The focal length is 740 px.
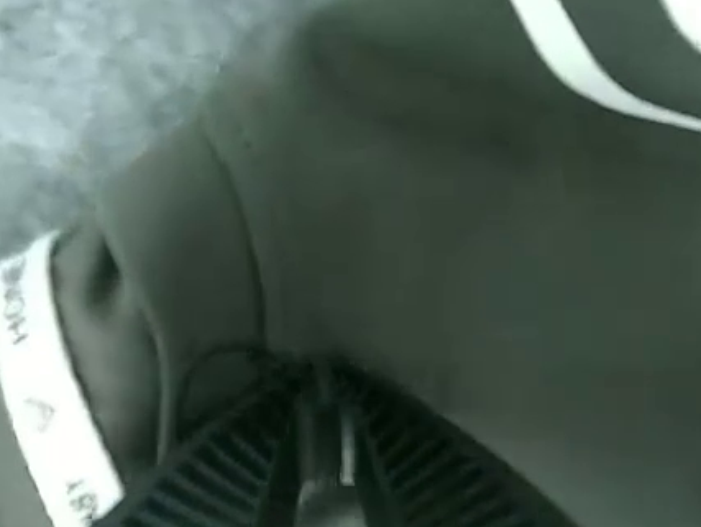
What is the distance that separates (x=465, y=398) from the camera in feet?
0.40

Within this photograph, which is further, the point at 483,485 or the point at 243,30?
the point at 243,30

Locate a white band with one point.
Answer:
[36,389]

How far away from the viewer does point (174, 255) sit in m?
0.11

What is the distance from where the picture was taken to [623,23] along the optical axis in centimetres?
10.2

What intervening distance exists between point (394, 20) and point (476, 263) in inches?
1.50

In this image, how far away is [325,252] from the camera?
0.11 metres

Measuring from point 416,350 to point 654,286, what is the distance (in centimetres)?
3.8

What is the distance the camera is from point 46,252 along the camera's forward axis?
110 millimetres

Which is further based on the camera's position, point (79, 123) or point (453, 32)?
point (79, 123)

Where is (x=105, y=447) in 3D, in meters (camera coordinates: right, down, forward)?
(-0.035, 0.026, 0.108)

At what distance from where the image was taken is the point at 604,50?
103mm

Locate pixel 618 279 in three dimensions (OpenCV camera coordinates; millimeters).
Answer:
(41, 3, 113)

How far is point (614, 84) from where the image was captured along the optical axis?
0.344ft

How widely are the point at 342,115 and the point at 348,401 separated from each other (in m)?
0.04

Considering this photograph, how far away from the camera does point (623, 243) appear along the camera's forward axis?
0.11 meters

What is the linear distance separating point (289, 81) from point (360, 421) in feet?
0.17
